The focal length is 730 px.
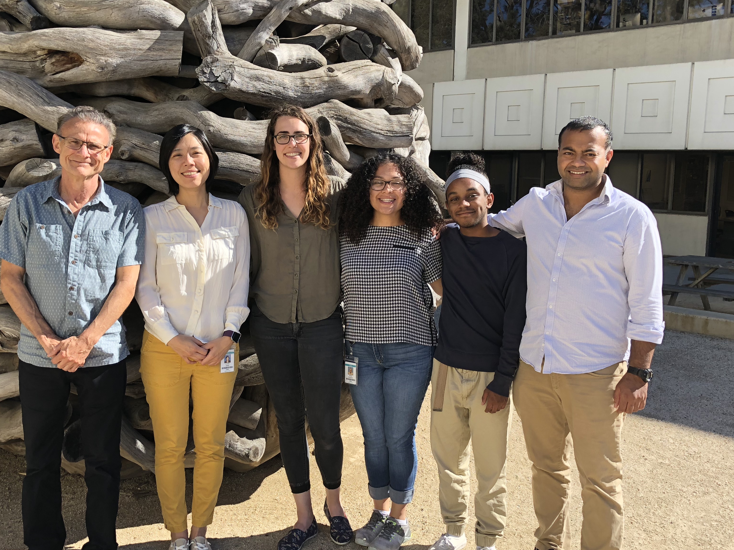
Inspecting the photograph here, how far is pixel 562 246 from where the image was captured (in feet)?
9.74

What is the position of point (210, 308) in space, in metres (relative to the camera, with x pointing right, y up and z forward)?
(-0.69, -0.15, 3.19)

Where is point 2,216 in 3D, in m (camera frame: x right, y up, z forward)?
(-1.72, 0.28, 3.43)

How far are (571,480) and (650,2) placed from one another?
404 inches

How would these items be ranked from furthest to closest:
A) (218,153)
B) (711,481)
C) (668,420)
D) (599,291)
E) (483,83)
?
(483,83) > (668,420) > (711,481) > (218,153) > (599,291)

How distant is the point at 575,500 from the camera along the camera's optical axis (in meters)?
4.15

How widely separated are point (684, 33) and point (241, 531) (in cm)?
1126

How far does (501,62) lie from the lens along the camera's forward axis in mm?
14132

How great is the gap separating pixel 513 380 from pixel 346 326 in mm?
805

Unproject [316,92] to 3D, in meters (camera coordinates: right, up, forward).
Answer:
(-0.26, 0.95, 3.81)

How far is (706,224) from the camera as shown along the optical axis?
12093mm

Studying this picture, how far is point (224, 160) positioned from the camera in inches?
140

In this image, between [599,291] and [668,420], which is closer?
[599,291]

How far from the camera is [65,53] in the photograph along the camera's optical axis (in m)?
3.58

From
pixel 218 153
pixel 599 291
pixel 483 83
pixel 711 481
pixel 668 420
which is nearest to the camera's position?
pixel 599 291

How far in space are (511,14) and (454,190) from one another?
1203 centimetres

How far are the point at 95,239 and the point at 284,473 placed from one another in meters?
2.11

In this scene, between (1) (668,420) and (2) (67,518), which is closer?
(2) (67,518)

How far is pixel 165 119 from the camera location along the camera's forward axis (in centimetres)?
360

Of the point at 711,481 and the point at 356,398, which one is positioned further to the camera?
the point at 711,481

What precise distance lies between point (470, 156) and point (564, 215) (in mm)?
597

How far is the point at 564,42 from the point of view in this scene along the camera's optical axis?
13282mm

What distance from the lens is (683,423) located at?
215 inches
